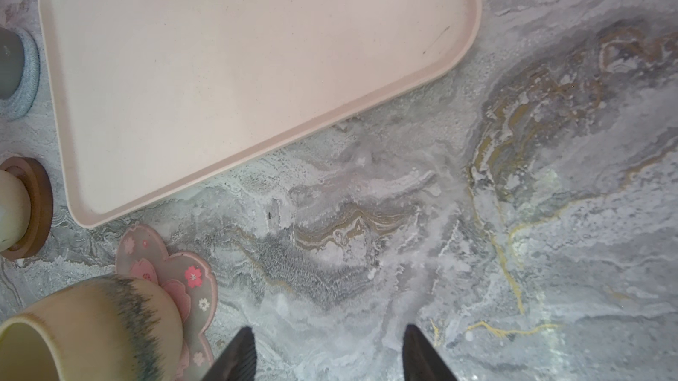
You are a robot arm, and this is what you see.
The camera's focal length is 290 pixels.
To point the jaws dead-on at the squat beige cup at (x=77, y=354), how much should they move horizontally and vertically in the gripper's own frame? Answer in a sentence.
Shift 0.138 metres left and 0.068 metres down.
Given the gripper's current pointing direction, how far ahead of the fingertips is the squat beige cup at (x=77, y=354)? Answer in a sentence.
I'd say 0.043 metres.
